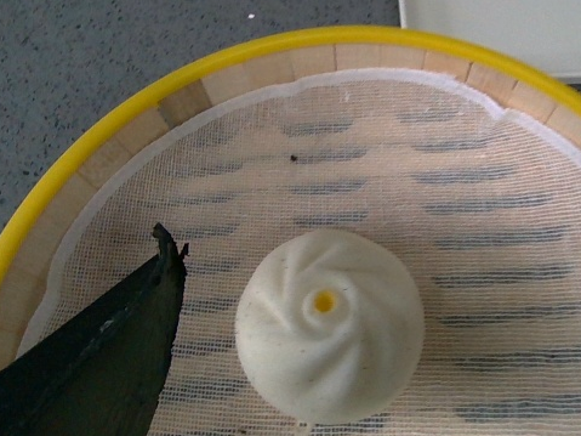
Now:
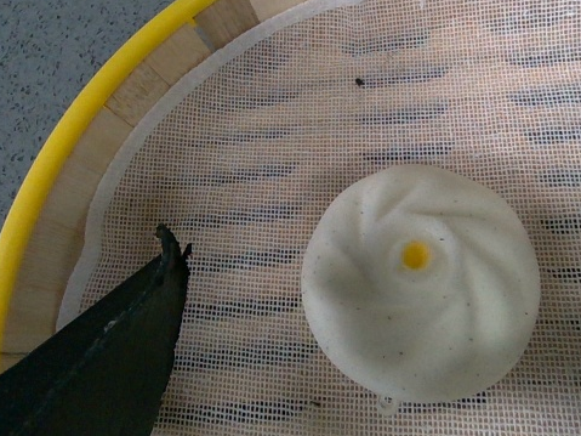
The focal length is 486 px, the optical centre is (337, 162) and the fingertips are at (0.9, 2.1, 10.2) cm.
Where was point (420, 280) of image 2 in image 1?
[327, 321]
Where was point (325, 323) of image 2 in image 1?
[253, 357]
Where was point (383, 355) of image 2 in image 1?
[297, 382]
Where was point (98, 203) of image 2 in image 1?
[61, 255]
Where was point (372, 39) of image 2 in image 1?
[306, 123]
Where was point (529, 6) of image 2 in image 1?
[429, 105]
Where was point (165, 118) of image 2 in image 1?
[126, 182]
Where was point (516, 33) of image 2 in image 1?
[419, 125]
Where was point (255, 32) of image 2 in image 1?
[208, 113]
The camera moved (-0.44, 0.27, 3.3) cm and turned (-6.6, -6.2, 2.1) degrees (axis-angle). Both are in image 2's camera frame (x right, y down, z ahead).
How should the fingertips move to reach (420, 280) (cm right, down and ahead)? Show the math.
In image 1: (327, 321)
Lens distortion: small
Without the rotation = (327, 321) rotated by (6.6, 6.2, -2.1) degrees = (384, 261)
Parallax in x = 384 - 420 = -36 px
Pixels from centre = 384 - 337 = 47 px
Depth = (focal length * move right - pixels from centre * move ahead) / parallax = (486 * (-0.44) - 47 * 3.3) / (-36) = (-213.84 - 155.1) / (-36) = -368.94 / (-36) = 10.2 cm
Right of the camera = (x - centre x) * depth / focal length = (420 - 337) * 10.2 / 486 = 1.7 cm
Down from the camera = (y - centre y) * depth / focal length = (280 - 162) * 10.2 / 486 = 2.5 cm
Offset = (right, down, depth) - fingertips = (1.7, 2.5, 10.2) - (0.9, 2.1, 10.2) = (0.8, 0.4, 0.0) cm
If I closed now, would that point be between the fingertips? yes
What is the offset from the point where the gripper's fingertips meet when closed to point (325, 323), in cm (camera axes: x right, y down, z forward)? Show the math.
In image 1: (253, 357)
Lens distortion: small
Without the rotation = (253, 357) rotated by (6.6, 6.2, -2.1) degrees = (314, 295)
Parallax in y = 295 - 323 = -28 px
Pixels from centre = 295 - 162 = 133 px
Depth = (focal length * move down - pixels from centre * move ahead) / parallax = (486 * 0.27 - 133 * 3.3) / (-28) = (131.22 - 438.9) / (-28) = -307.68 / (-28) = 11.0 cm
Right of the camera = (x - centre x) * depth / focal length = (325 - 337) * 11.0 / 486 = -0.3 cm
Down from the camera = (y - centre y) * depth / focal length = (323 - 162) * 11.0 / 486 = 3.6 cm
Offset = (right, down, depth) - fingertips = (-0.3, 3.6, 11.0) - (0.9, 2.1, 10.2) = (-1.2, 1.5, 0.8) cm
If I closed now, would that point be between the fingertips? maybe
